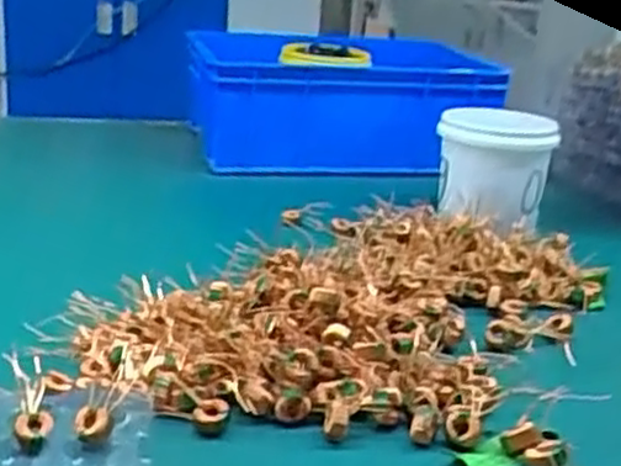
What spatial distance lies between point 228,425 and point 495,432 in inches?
6.42

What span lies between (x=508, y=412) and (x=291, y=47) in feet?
2.506

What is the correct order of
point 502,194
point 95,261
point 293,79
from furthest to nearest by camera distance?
point 95,261 → point 293,79 → point 502,194

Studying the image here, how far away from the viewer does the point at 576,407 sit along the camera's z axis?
21.33 inches

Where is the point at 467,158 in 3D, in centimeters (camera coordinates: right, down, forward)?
(16.3, -7.8, 93.0)

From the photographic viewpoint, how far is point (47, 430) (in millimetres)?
489

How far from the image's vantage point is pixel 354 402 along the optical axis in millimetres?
540

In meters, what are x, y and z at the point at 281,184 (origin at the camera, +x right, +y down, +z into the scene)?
(-0.037, -0.062, 1.133)

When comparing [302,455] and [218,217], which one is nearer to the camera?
[302,455]

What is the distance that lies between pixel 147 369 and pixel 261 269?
0.155m

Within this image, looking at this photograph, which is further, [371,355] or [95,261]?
[95,261]

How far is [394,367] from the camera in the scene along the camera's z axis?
0.575 m

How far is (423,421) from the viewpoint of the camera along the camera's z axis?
1.739ft

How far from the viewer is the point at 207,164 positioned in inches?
45.32

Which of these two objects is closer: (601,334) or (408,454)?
(408,454)

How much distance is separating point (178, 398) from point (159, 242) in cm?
79.5

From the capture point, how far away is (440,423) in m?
0.537

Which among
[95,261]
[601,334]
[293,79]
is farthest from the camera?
[95,261]

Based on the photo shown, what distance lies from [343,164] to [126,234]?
15.27 inches

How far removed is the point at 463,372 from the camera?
580 mm

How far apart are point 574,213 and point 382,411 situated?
73.0 cm

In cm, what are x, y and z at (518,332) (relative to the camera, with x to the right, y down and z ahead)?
(15.6, 7.5, 67.5)

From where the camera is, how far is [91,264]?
1.413m
